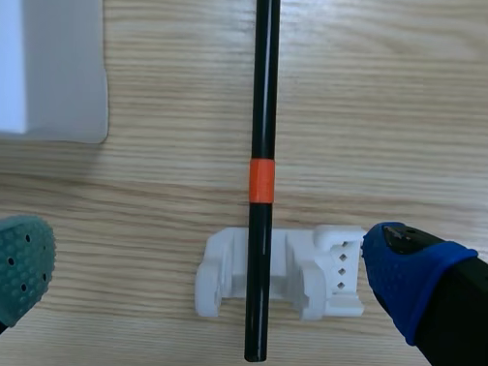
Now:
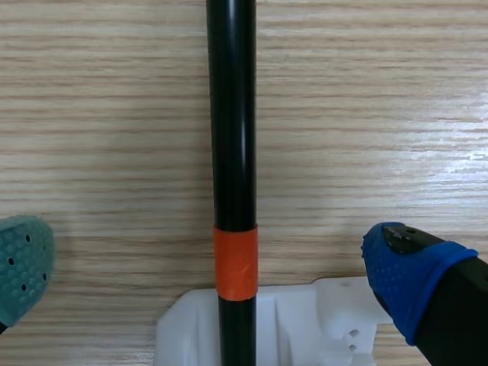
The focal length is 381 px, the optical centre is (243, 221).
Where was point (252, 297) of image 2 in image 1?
[270, 203]
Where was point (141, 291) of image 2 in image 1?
[197, 228]
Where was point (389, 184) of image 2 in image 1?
[361, 161]
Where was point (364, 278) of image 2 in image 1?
[348, 226]
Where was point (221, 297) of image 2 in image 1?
[251, 203]
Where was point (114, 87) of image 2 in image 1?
[201, 94]
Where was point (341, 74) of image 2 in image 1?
[327, 91]
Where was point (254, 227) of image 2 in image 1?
[273, 160]
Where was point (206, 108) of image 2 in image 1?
[250, 108]
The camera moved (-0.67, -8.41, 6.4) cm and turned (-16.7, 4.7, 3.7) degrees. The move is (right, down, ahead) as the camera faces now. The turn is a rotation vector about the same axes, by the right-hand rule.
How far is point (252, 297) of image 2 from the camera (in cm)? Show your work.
In image 1: (270, 203)
Lens distortion: small
Corrected for the turn = (270, 203) rotated by (16.7, -4.7, -3.7) degrees = (234, 86)
Disparity in y = 86 - 297 = -211 px
Pixels from centre = 86 - 221 = -135 px
Depth = (focal length * move down - pixels from centre * move ahead) / disparity = (381 * (-8.41) - (-135) * 6.4) / (-211) = (-3204.21 - (-864)) / (-211) = -2340.21 / (-211) = 11.1 cm
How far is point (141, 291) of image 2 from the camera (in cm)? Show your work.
In image 1: (197, 228)
Lens distortion: small
Corrected for the turn = (197, 228) rotated by (16.7, -4.7, -3.7) degrees = (159, 118)
Disparity in y = 118 - 291 = -173 px
Pixels from centre = 118 - 221 = -103 px
Depth = (focal length * move down - pixels from centre * move ahead) / disparity = (381 * (-8.41) - (-103) * 6.4) / (-173) = (-3204.21 - (-659.2)) / (-173) = -2545.01 / (-173) = 14.7 cm
